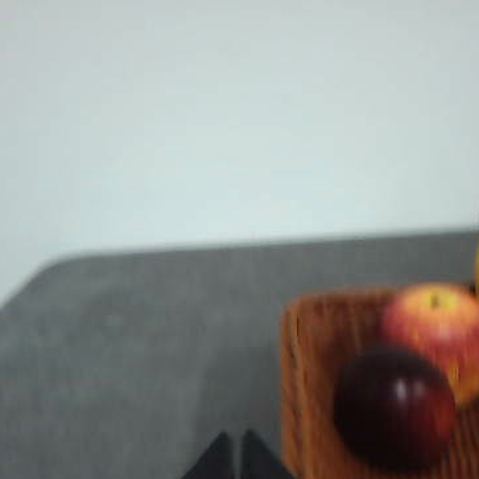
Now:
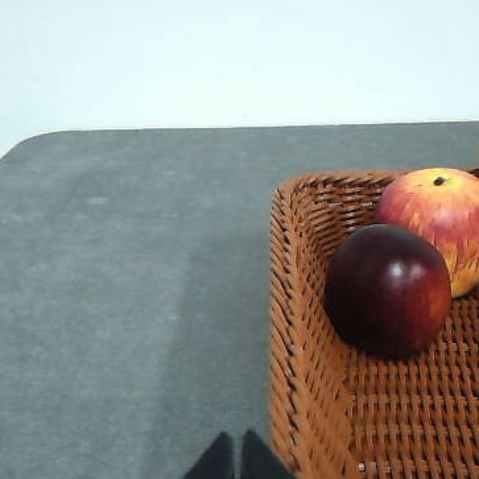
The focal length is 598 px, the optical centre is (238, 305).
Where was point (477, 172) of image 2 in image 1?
[473, 287]
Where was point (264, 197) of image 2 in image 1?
[273, 312]
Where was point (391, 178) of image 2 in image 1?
[391, 295]
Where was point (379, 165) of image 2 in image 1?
[381, 276]
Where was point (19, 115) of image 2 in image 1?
[42, 242]
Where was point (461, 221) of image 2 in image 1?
[459, 338]
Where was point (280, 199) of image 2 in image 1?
[287, 320]
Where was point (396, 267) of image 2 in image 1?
[400, 386]
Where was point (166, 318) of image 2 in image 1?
[182, 438]
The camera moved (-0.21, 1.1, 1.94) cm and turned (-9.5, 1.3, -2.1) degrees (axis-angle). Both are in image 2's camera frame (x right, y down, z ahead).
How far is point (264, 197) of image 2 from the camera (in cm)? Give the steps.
In image 1: (273, 312)
Lens distortion: small
Corrected for the turn = (273, 312) rotated by (9.5, -1.3, 2.1) degrees = (261, 213)
Shift in y = 213 - 197 = 16 px
Pixels from centre = 213 - 305 = -92 px
Depth = (focal length · move down - pixels from centre · move ahead) / shift = (598 · 1.1 - (-92) · 1.94) / 16 = (657.8 - (-178.48)) / 16 = 836.28 / 16 = 52.3 cm
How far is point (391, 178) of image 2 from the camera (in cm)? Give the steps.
In image 1: (391, 295)
Lens distortion: small
Corrected for the turn = (391, 295) rotated by (9.5, -1.3, 2.1) degrees = (381, 200)
Shift in y = 200 - 178 = 22 px
Pixels from centre = 200 - 305 = -105 px
Depth = (focal length · move down - pixels from centre · move ahead) / shift = (598 · 1.1 - (-105) · 1.94) / 22 = (657.8 - (-203.7)) / 22 = 861.5 / 22 = 39.2 cm
